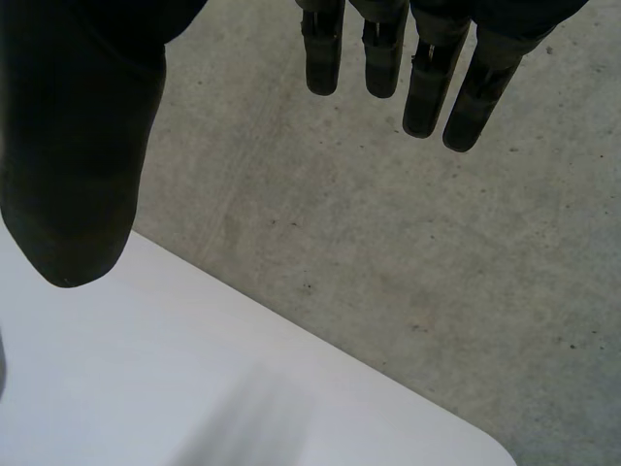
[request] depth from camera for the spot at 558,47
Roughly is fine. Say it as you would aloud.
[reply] fifty-six centimetres
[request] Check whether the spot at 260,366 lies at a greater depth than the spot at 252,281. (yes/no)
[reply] no
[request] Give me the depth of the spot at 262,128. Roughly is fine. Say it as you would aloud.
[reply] sixty-eight centimetres
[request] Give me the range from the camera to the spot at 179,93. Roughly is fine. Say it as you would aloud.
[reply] seventy centimetres
